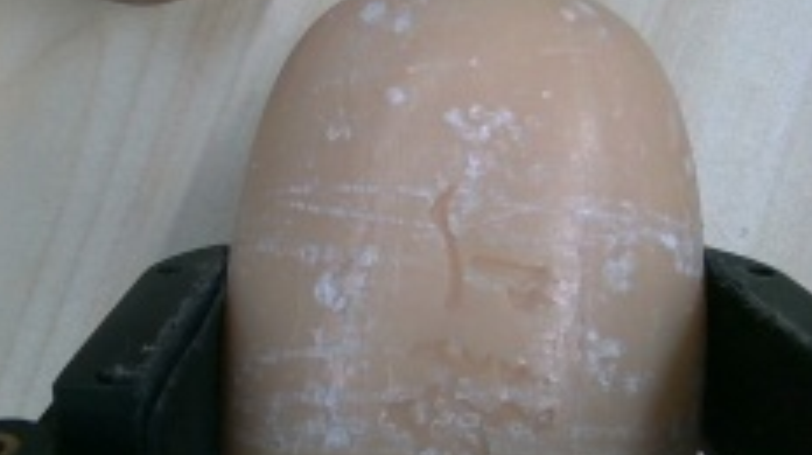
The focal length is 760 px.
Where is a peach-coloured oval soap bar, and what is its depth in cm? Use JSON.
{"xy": [467, 260], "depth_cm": 7.6}
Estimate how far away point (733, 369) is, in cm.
8.5
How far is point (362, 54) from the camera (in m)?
0.084
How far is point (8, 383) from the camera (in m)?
0.136
